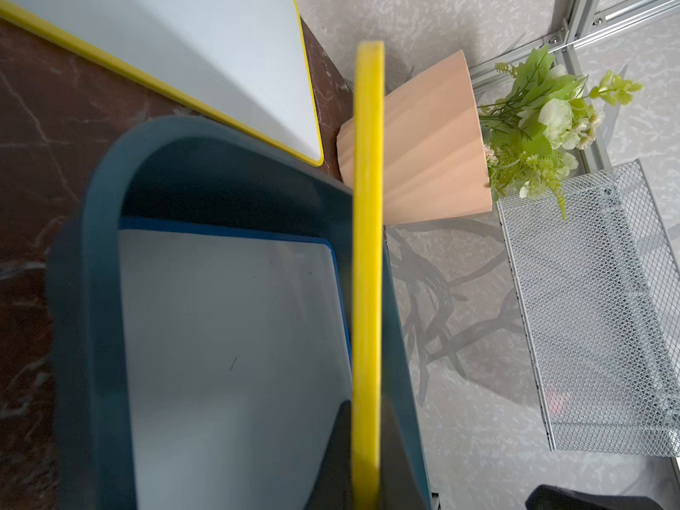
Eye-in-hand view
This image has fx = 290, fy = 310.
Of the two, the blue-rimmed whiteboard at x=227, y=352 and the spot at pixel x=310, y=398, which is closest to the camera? The blue-rimmed whiteboard at x=227, y=352 is closest.
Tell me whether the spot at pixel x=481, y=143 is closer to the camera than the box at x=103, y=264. no
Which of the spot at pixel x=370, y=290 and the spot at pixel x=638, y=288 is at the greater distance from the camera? The spot at pixel x=638, y=288 lies farther out.
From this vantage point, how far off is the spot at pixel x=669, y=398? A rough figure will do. 0.37 meters or so.
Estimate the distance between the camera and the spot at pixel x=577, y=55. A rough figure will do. About 0.49 meters.
